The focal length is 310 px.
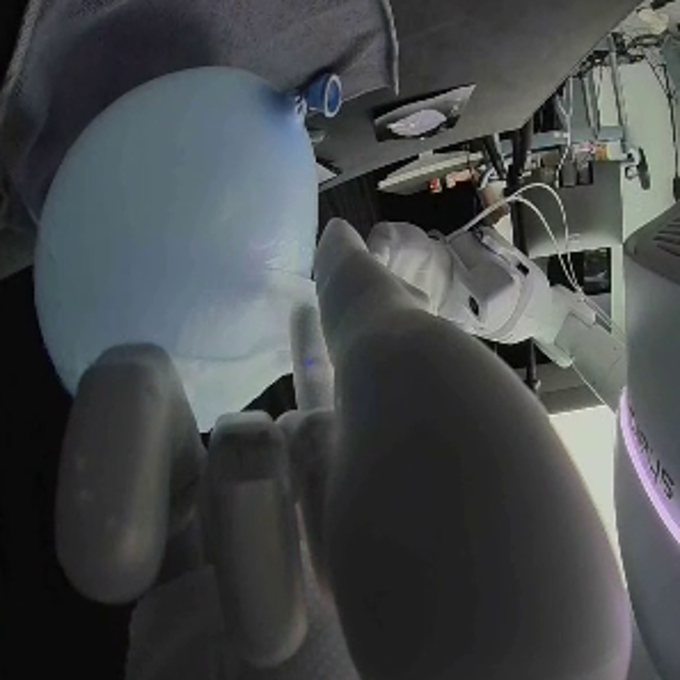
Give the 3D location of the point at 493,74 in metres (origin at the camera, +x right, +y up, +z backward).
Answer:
(0.175, 0.268, -0.299)

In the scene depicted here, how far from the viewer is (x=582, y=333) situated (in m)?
0.455

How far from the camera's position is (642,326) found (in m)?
0.162

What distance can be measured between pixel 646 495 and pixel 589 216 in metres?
1.420

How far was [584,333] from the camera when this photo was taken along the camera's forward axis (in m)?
0.453

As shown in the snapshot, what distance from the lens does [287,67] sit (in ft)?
0.663

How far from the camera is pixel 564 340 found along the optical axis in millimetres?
484

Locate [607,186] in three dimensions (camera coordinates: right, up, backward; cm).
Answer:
(119.7, 61.7, -101.8)

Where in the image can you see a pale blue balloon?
(172, 236)

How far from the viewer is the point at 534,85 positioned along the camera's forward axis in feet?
1.101

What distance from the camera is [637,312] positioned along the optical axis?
0.167 metres

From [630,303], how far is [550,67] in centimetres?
27.2

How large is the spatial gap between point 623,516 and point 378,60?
0.419m

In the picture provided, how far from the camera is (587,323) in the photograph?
17.88 inches
